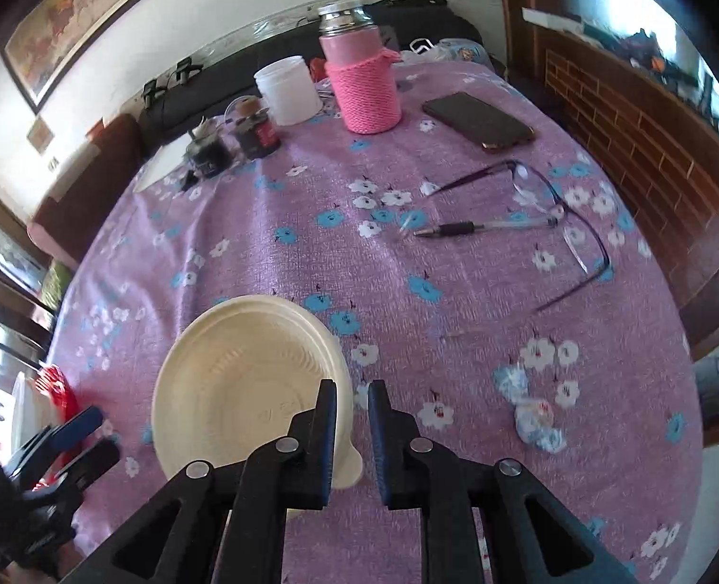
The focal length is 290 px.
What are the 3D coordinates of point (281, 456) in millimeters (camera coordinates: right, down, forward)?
(-21, 44, 67)

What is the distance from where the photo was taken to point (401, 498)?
6.1cm

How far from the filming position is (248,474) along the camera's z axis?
5.9cm

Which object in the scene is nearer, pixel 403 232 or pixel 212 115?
pixel 403 232

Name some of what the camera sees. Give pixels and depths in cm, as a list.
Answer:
- black phone [478, 122]: 29.3 cm
- knitted sleeve [364, 86]: 28.2 cm
- cream bowl [243, 388]: 18.6 cm
- pen [481, 228]: 22.8 cm
- white plastic jar [287, 91]: 36.7 cm
- purple flowered cloth [472, 288]: 20.5 cm

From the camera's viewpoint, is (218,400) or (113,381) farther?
(113,381)

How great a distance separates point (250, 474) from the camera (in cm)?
5.9

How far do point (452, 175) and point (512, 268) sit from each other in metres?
0.12

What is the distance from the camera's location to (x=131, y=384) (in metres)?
0.23

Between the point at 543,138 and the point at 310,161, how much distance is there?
284mm

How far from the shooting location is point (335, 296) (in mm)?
228

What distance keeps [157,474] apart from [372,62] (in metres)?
0.47

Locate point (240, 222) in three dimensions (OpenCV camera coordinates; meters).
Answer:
(-0.135, -0.081, 0.307)

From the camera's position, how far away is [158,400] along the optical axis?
0.518 ft

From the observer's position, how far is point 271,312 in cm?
17.6

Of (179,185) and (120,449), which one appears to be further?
(179,185)

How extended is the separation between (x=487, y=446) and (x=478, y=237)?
0.529 feet

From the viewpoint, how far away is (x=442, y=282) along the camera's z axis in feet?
0.70
